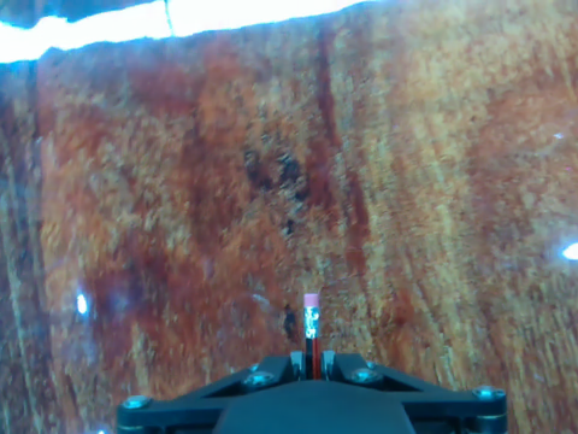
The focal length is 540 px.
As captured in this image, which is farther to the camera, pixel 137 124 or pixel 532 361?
pixel 137 124

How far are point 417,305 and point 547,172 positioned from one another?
10.7 cm

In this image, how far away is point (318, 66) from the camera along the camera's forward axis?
1.069 ft

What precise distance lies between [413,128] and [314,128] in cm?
5.8

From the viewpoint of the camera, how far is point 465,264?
1.008 feet

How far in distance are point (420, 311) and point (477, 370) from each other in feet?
0.15

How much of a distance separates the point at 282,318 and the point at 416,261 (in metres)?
0.09

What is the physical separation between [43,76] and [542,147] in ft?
0.99

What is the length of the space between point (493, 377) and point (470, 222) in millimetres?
88

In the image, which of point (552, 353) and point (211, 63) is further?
point (211, 63)

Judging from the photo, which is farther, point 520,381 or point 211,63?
point 211,63

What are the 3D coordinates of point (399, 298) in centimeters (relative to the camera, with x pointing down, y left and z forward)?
(4.7, -6.4, 31.1)

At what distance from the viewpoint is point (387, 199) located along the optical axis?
0.32 metres

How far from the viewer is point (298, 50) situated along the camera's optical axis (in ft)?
1.08

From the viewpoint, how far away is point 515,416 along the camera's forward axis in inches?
11.74

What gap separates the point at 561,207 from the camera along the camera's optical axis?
303mm

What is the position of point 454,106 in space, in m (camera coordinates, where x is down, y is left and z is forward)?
(-0.065, -0.097, 0.314)

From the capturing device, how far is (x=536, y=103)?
30.9 centimetres

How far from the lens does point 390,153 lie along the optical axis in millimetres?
317

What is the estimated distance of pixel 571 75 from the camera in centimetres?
30.8

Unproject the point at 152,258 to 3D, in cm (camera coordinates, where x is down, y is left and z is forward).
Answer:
(2.5, 8.1, 32.9)
